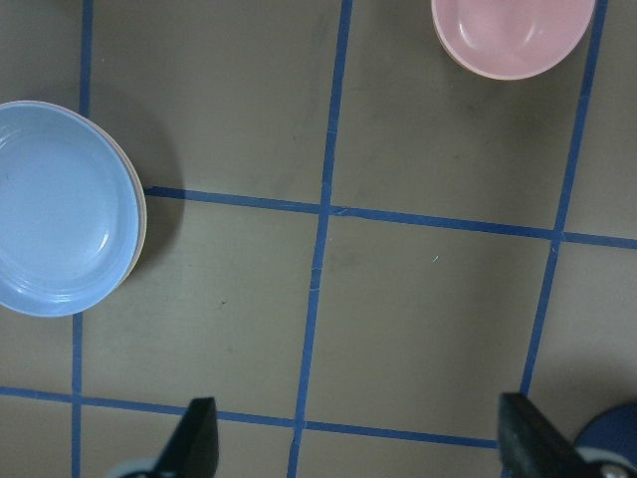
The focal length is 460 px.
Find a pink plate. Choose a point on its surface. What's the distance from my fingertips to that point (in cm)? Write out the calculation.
Where the fingertips would meet: pixel (354, 405), depth ≈ 16.0 cm
Pink plate: pixel (501, 39), depth ≈ 42.7 cm
Forward = object depth − fingertip depth = 42.7 − 16.0 = 26.7 cm
Right of the fingertips ≈ 15.5 cm
Down from the fingertips ≈ -24.2 cm
Total distance = √(forward² + right² + down²) = √(26.7² + 15.5² + (-24.2)²) = 39.2 cm
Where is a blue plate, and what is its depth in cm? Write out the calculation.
Pixel: (70, 208)
Edges: (71, 112), (71, 313)
Size in pixels = 313 − 112 = 201 px
Actual size ≈ 19.3 cm
Distance = focal length × actual size / size in pixels = 460 × 19.3 / 201 = 44.2 cm
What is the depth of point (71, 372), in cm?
50.1
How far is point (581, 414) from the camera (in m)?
0.500
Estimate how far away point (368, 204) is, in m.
0.463
